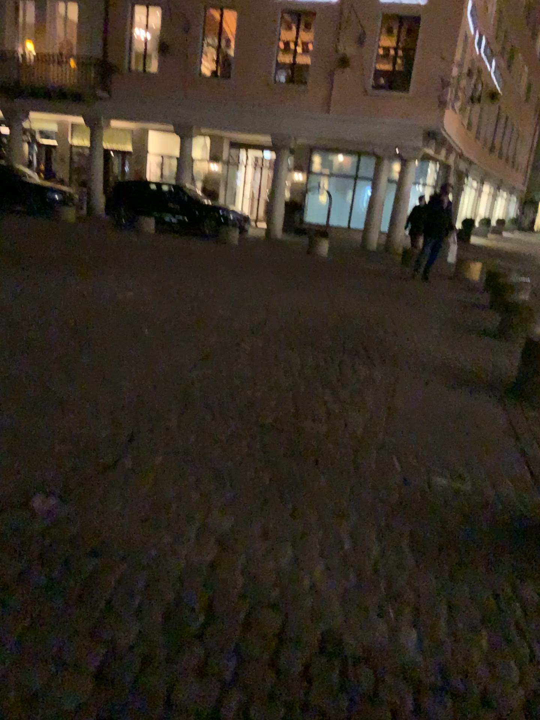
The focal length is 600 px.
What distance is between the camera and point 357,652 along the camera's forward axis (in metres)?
1.59

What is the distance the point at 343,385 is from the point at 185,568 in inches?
90.3

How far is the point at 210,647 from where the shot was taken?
154 cm

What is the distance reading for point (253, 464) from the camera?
8.58ft

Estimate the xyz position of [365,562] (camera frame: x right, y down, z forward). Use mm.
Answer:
(323, 704, 1997)

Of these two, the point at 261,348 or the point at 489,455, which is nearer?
the point at 489,455

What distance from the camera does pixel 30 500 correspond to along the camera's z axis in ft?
6.83

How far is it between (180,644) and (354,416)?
2.03 m

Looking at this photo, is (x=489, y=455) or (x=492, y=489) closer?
(x=492, y=489)

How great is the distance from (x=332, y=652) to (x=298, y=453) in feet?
4.14

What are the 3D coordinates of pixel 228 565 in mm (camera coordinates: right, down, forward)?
(-130, 672, 1881)

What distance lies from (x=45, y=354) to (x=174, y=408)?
41.2 inches

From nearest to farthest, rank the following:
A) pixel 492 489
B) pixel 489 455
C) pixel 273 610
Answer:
pixel 273 610
pixel 492 489
pixel 489 455

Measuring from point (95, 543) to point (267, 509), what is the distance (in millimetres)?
650

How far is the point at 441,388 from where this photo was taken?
4.19 meters

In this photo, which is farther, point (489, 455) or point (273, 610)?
point (489, 455)

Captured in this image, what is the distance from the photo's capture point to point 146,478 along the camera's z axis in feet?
7.70

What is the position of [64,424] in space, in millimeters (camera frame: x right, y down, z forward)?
(-932, 331, 2725)

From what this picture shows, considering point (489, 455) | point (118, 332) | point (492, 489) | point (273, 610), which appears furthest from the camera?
point (118, 332)

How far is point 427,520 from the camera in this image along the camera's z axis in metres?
2.33

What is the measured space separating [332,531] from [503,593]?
59 centimetres

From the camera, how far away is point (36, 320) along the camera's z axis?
4324mm

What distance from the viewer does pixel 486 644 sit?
169cm
